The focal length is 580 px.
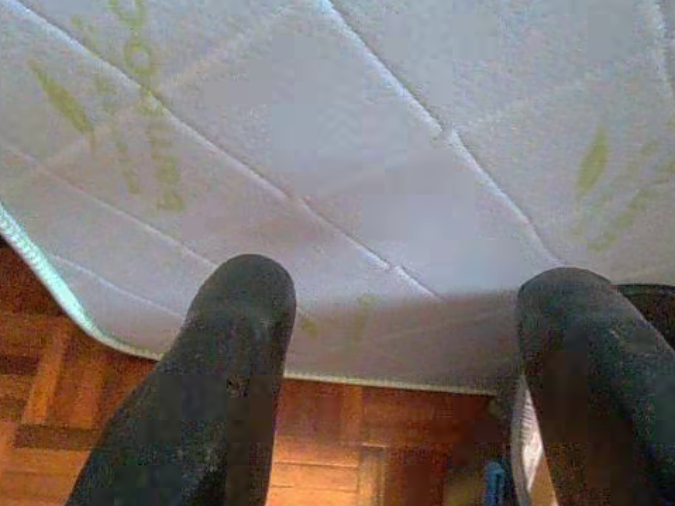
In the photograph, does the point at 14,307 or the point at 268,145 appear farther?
the point at 14,307

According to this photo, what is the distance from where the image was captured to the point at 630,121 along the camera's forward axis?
0.283 meters

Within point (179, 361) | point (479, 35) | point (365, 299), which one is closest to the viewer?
point (179, 361)

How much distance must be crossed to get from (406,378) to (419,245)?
289 mm

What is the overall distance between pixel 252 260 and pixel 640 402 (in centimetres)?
6.6

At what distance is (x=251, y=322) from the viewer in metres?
0.080

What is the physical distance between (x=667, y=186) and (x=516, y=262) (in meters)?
0.115

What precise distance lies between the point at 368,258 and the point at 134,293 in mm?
207

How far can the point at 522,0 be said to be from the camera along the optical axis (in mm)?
228

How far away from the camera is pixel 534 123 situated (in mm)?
288

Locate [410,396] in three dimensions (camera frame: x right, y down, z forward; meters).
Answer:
(0.087, 0.171, 0.671)

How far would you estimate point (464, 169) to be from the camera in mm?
323

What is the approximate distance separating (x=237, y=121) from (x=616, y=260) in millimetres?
282

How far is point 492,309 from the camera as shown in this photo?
1.564 feet

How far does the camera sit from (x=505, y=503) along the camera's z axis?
373 millimetres

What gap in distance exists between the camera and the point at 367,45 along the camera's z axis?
25.2 centimetres

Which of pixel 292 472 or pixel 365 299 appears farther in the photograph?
pixel 292 472

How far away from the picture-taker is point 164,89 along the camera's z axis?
283mm

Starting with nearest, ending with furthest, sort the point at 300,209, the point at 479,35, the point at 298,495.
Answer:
the point at 479,35 → the point at 300,209 → the point at 298,495

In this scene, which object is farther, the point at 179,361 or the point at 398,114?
the point at 398,114

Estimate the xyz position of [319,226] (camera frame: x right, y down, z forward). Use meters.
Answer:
(-0.012, -0.017, 0.380)

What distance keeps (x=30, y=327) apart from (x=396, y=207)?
498 mm

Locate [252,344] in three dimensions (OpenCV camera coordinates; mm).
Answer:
(-11, 12, 75)
